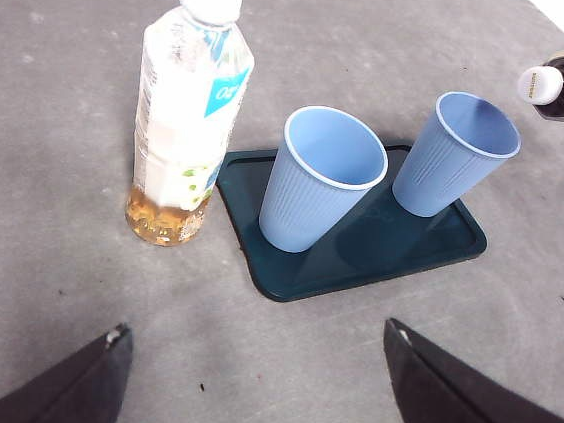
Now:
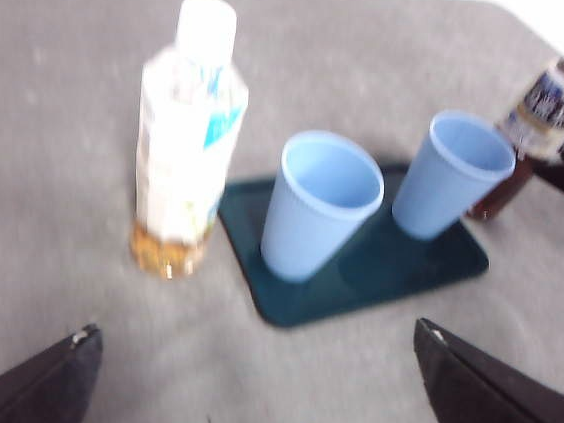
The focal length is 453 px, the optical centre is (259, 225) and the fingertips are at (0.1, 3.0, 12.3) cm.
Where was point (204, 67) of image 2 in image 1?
[209, 31]
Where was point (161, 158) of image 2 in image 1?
[161, 124]
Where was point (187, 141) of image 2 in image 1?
[189, 108]
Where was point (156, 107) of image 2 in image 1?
[158, 69]
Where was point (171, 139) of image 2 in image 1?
[172, 104]
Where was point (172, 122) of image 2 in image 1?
[174, 86]
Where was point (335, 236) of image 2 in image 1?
[335, 211]
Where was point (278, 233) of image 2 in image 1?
[277, 205]
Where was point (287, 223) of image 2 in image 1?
[287, 195]
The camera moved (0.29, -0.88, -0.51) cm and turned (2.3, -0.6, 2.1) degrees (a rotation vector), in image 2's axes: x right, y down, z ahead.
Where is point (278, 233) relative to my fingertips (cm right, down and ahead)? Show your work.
Same point in image 1: (277, 205)
Lens distortion: small, but there's too little parallax to triangulate reliably
Depth by eye ≈ 36.6 cm
Right of the camera = (x − centre x) × depth ÷ focal length = (278 − 259) × 36.6 ÷ 453 = 1.5 cm
Down from the camera = (y − centre y) × depth ÷ focal length = (233 − 225) × 36.6 ÷ 453 = 0.6 cm
From the fingertips = (right, down, depth) − fingertips = (1.5, 0.6, 36.6) − (0.1, 3.0, 12.3) = (1.4, -2.4, 24.3) cm
Would closing now pinch that exact spot? no
